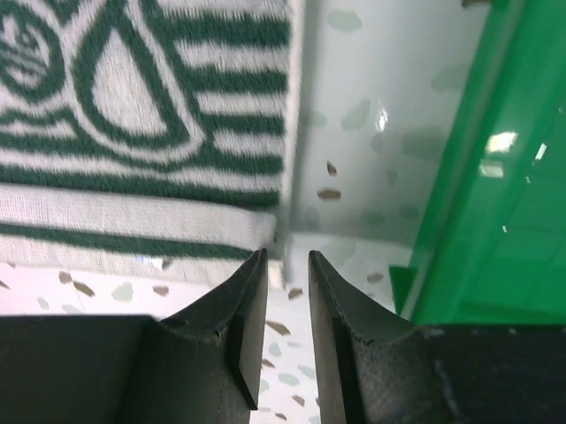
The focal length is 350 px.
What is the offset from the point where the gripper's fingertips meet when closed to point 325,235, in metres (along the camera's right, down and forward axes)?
(0.018, -0.009, 0.019)

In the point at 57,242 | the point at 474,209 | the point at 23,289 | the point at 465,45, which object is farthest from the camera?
the point at 23,289

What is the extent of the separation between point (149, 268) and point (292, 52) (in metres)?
0.135

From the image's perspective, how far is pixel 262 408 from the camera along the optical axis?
0.260 m

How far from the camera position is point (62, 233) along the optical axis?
17.8 cm

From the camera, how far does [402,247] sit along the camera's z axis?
166mm

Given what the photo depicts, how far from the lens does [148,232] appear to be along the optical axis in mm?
169

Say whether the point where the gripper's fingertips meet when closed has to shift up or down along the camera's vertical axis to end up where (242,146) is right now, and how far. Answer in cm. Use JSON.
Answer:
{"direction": "up", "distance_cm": 4.7}

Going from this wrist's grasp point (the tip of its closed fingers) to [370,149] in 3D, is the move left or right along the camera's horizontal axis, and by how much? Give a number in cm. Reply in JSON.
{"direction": "right", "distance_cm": 3.4}

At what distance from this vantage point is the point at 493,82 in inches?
2.78

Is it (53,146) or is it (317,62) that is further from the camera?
(53,146)

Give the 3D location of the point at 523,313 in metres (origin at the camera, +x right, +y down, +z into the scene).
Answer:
(0.119, 0.049, 0.175)

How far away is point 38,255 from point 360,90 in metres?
0.194

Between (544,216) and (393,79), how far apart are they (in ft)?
0.291

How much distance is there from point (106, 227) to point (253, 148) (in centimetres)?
8.6

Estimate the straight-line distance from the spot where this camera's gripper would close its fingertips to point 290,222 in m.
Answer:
0.023

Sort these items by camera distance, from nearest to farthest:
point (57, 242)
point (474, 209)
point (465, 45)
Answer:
point (474, 209), point (465, 45), point (57, 242)

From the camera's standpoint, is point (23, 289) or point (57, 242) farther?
point (23, 289)

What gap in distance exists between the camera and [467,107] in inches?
4.72

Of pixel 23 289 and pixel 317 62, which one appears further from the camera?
pixel 23 289

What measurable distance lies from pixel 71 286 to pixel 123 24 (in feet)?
0.533

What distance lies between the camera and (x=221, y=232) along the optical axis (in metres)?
0.165

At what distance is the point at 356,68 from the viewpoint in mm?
126

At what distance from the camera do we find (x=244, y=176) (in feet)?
0.499

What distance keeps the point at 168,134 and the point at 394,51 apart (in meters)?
0.092

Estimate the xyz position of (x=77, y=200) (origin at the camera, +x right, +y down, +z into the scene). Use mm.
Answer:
(-102, -8, 165)

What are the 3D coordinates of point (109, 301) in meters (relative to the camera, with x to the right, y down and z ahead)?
(-0.113, 0.053, 0.215)
